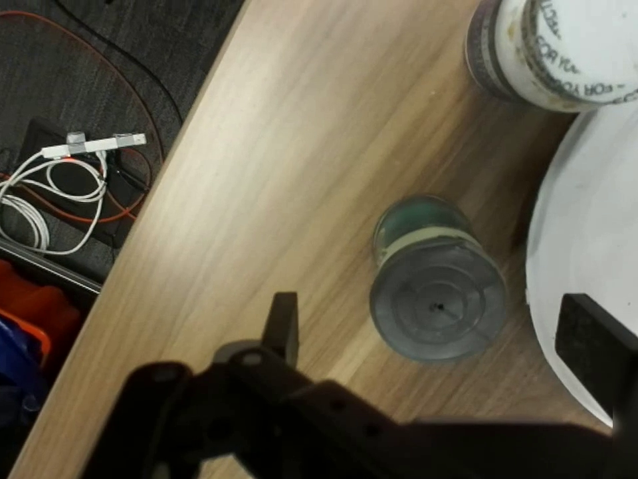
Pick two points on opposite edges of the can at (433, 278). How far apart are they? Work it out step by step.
Actual size ≈ 4.1 cm
Edge pixels: (373, 278), (502, 278)
Size in pixels = 502 - 373 = 129 px
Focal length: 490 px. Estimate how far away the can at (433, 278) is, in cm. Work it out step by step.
Distance = focal length · actual size / size in pixels = 490 · 4.1 / 129 = 15.6 cm
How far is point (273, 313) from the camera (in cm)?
13.9
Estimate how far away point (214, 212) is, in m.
0.22
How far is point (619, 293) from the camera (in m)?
0.22
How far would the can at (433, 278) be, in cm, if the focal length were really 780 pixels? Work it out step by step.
Distance = focal length · actual size / size in pixels = 780 · 4.1 / 129 = 24.8 cm
